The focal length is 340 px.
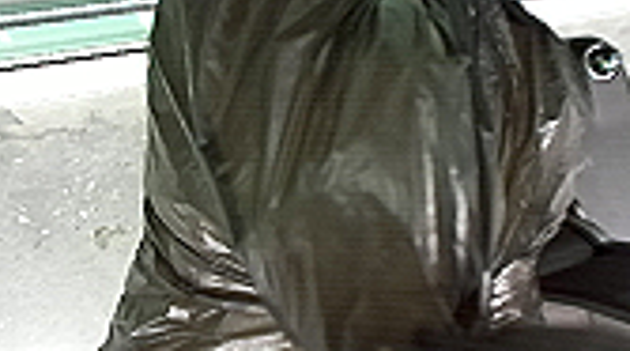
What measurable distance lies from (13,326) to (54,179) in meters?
0.276

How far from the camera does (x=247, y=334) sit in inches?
5.66

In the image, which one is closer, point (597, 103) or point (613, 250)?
point (613, 250)

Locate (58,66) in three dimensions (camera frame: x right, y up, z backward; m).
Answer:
(-0.517, 0.221, -0.684)

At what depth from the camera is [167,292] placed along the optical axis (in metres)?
0.155

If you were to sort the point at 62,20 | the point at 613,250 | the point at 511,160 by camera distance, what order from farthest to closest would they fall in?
1. the point at 62,20
2. the point at 613,250
3. the point at 511,160

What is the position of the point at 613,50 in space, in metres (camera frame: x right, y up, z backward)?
(0.456, 0.191, -0.524)

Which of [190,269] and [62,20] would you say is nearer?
[190,269]

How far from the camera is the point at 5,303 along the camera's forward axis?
2.053ft

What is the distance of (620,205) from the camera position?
0.520 m

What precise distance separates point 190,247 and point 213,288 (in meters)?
0.020

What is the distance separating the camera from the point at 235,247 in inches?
5.31

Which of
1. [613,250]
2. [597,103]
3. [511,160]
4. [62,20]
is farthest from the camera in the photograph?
[62,20]

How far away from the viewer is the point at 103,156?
0.682m

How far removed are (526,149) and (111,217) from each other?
0.725 metres

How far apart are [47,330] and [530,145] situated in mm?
818

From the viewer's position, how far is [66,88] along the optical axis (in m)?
0.686

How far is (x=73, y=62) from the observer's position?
26.95 inches

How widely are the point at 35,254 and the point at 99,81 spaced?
357mm

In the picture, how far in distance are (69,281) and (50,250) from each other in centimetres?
6.8

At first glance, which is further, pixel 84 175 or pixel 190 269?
pixel 84 175

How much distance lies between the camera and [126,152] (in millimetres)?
687

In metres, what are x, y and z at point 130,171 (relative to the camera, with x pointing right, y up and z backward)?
(-0.370, 0.007, -0.683)
